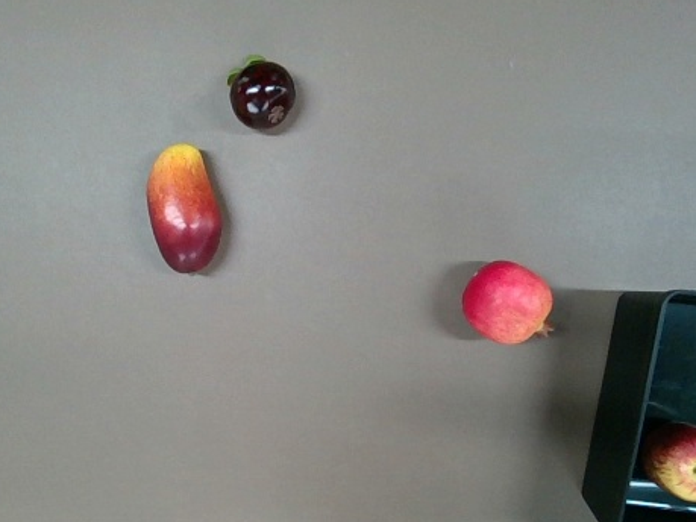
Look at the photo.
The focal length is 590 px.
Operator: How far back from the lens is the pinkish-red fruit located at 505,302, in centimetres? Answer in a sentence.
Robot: The pinkish-red fruit located at 505,302 is at a depth of 52 centimetres.
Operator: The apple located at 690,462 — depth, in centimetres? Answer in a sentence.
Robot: Along the camera's viewing axis, the apple located at 690,462 is 54 centimetres out.
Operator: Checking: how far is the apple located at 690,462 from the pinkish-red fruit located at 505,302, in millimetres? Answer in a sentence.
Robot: The distance of the apple located at 690,462 from the pinkish-red fruit located at 505,302 is about 229 millimetres.
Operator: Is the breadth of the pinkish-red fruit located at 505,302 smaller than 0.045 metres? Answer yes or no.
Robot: no
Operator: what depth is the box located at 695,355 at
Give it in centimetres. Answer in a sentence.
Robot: From the viewpoint of this photo, the box located at 695,355 is 58 centimetres away.
